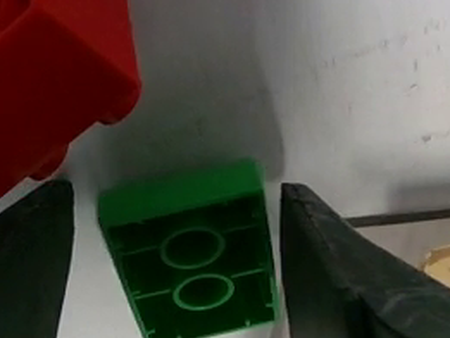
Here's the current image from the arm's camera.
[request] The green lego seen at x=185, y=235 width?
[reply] 0.033 m
